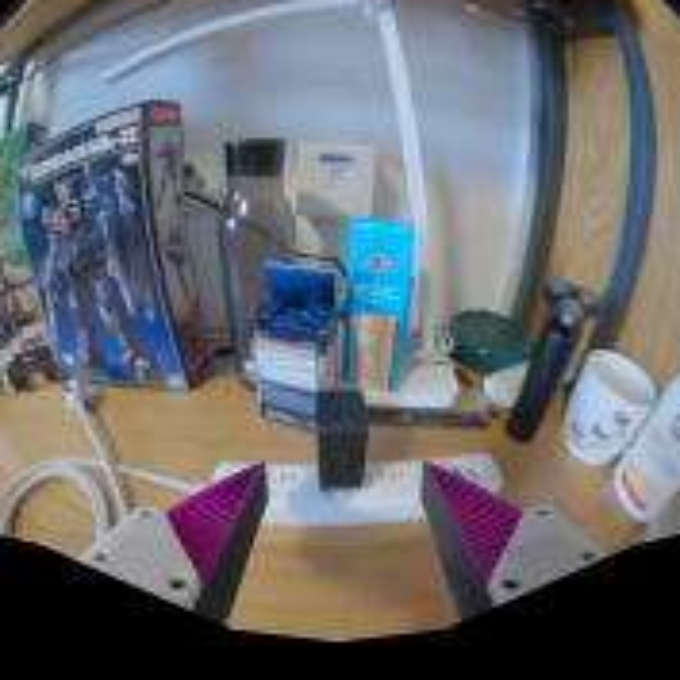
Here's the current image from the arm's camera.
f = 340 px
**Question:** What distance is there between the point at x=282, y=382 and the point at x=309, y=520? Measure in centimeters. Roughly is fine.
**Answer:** about 12 cm

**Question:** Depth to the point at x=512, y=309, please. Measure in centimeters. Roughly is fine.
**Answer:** about 49 cm

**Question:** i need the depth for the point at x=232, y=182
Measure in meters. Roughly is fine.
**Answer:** about 0.26 m

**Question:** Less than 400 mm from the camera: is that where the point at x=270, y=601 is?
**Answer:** yep

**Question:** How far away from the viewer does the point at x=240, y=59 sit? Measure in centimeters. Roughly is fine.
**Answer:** about 30 cm

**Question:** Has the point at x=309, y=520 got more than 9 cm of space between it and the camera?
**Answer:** yep

